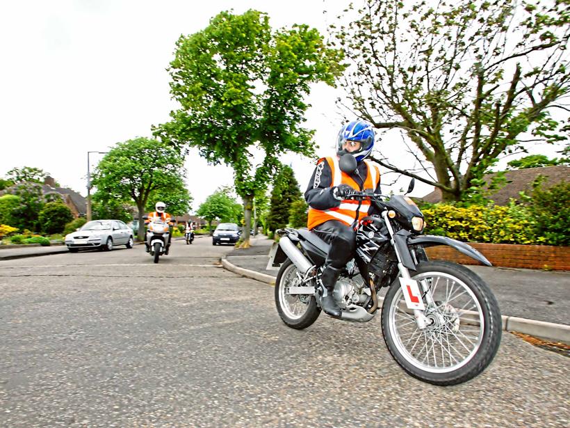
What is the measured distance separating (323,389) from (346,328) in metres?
1.70

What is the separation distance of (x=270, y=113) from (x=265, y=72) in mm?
2253

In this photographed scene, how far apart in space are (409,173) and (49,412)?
41.0 ft

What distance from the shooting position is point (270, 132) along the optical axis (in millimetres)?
21875

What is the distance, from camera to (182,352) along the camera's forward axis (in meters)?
3.44

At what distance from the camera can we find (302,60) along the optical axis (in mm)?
20188

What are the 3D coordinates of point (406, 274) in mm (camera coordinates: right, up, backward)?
(901, -446, -2930)

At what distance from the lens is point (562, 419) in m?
2.29

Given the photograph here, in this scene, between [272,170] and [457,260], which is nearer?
[457,260]

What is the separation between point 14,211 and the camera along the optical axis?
39375mm

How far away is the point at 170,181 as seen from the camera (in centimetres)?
3450

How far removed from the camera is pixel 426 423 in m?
2.23

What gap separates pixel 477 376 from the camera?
9.75ft

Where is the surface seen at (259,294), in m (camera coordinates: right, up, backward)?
(-0.43, -1.35, -6.71)

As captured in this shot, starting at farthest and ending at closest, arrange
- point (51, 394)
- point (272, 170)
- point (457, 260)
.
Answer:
1. point (272, 170)
2. point (457, 260)
3. point (51, 394)

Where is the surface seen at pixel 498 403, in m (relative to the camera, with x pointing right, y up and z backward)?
(1.35, -1.19, -2.50)

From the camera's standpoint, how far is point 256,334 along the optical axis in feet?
13.3

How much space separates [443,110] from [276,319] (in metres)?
9.98

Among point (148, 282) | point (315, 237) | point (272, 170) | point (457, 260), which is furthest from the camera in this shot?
point (272, 170)

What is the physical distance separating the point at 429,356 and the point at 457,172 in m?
10.9

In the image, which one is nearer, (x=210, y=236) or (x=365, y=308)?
(x=365, y=308)

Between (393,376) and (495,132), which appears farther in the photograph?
(495,132)

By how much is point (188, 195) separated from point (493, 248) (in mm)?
40264
